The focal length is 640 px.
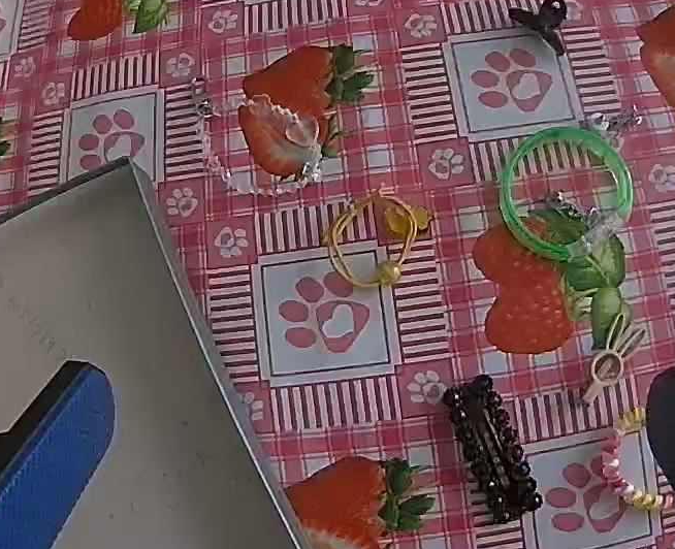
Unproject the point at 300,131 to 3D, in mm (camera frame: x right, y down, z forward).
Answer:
(-22, -85, 372)

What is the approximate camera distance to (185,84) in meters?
0.392

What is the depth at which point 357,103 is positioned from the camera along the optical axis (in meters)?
0.373

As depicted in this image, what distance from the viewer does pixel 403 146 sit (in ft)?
1.195

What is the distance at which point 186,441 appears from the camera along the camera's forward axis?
34.2 cm

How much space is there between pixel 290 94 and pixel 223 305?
135 mm

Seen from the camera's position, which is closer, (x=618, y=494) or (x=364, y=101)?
(x=618, y=494)

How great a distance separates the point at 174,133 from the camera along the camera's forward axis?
1.268ft

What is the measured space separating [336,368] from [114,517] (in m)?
0.159

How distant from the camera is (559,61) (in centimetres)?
36.1

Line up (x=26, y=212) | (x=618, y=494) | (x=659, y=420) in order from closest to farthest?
(x=659, y=420) → (x=618, y=494) → (x=26, y=212)

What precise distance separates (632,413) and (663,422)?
0.238 m

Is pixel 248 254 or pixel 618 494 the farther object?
pixel 248 254

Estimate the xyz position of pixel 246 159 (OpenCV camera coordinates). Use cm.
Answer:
(-5.5, -6.8, 37.6)

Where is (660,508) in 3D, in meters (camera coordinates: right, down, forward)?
(0.174, 0.136, 0.305)

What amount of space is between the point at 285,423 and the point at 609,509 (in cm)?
18.4

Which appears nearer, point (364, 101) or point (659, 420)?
point (659, 420)

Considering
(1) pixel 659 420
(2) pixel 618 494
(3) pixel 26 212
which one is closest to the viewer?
(1) pixel 659 420

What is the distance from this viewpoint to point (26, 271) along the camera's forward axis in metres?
0.372

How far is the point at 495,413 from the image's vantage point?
32.4 centimetres

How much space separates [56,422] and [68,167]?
0.336m

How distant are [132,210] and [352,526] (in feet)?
0.721

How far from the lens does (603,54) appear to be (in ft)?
1.178
